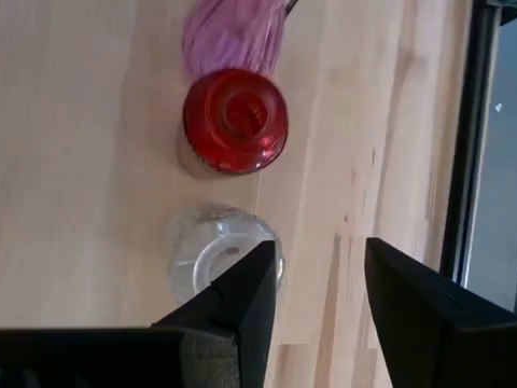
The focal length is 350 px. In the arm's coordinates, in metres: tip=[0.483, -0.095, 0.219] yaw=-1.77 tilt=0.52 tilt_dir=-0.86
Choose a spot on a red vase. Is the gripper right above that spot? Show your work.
Red vase: pixel (236, 122)
Spot straight below the gripper: (228, 226)
Error right in the image ≈ -0.019 m, after correcting for the viewing angle (in raw pixels, the point is right of the landing spot)
Error up in the image ≈ 0.049 m
Image right, in the arm's axes = (cos(yaw), sin(yaw)) = (cos(-1.77), sin(-1.77)) = (-0.198, -0.980)
Image up, in the arm's axes = (-sin(yaw), cos(yaw)) = (0.980, -0.198)
Move = error right · image right + error up · image up = -0.019 · (-0.198, -0.980) + 0.049 · (0.980, -0.198) = (0.052, 0.009) m
Goal = tip + move = (0.483, -0.095) + (0.052, 0.009) = (0.535, -0.086) m
Length of the move = √(0.052² + 0.009²) = 0.053 m
Lined up (within 0.02 m)? 0.053 ≥ 0.02, so no
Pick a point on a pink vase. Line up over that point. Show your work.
Pink vase: pixel (234, 39)
Spot straight below the gripper: (228, 226)
Error right in the image ≈ -0.008 m
Error up in the image ≈ 0.121 m
Image right, in the arm's axes = (cos(yaw), sin(yaw)) = (cos(-1.77), sin(-1.77)) = (-0.198, -0.980)
Image up, in the arm's axes = (-sin(yaw), cos(yaw)) = (0.980, -0.198)
Move = error right · image right + error up · image up = -0.008 · (-0.198, -0.980) + 0.121 · (0.980, -0.198) = (0.120, -0.016) m
Goal = tip + move = (0.483, -0.095) + (0.120, -0.016) = (0.603, -0.111) m
Length of the move = √(0.120² + (-0.016)²) = 0.121 m
Already lined up (within 0.02 m)? 0.121 ≥ 0.02, so no
